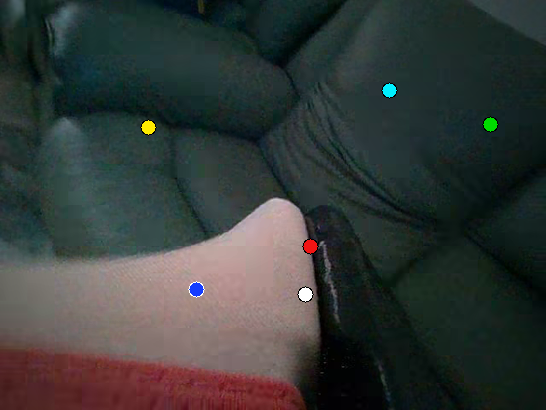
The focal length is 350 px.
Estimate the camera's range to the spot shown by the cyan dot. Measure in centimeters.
About 76.1 cm.
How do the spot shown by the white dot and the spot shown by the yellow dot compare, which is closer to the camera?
The spot shown by the white dot.
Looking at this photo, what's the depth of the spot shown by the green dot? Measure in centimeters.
About 66.7 cm.
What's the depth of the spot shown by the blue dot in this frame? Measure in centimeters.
About 6.0 cm.
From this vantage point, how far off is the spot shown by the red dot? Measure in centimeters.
About 7.7 cm.
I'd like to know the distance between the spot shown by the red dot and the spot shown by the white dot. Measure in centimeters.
About 1.5 cm.
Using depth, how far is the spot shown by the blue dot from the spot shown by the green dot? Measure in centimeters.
About 77.2 cm.
